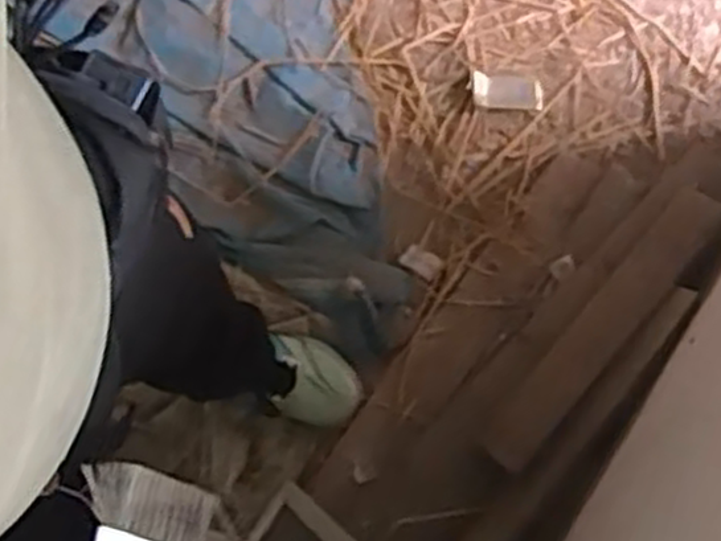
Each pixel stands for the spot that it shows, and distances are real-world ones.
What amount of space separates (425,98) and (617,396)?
1.798 ft

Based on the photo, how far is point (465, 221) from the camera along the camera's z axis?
1.450 meters

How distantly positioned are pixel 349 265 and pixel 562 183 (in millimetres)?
344

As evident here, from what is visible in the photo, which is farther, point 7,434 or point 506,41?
point 506,41

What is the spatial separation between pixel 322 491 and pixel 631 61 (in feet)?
2.619

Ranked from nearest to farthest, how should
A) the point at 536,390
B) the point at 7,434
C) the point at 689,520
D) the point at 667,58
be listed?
the point at 7,434 < the point at 689,520 < the point at 536,390 < the point at 667,58

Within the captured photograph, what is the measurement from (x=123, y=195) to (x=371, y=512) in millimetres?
768

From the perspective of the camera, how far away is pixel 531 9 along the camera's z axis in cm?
151.8

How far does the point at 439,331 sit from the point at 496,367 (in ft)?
0.322

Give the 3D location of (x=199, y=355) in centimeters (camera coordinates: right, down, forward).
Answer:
(-19.0, 10.0, 117.8)

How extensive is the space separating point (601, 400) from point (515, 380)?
0.413ft

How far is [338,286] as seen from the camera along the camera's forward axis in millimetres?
1414

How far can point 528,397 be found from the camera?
52.21 inches

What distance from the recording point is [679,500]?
1.056m

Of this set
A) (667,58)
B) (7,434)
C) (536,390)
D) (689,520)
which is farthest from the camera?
(667,58)

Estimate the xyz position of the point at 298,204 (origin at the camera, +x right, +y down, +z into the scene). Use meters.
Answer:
(-0.092, -0.099, 1.464)

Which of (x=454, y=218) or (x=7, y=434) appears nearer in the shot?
(x=7, y=434)

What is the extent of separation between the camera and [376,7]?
153.4 cm

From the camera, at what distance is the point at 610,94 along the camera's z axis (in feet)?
4.856

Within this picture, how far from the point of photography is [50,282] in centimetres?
46.7

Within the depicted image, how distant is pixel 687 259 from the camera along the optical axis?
133.1cm

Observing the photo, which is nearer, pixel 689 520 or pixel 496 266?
pixel 689 520

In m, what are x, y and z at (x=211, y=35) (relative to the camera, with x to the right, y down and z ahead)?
(-0.233, -0.368, 1.540)
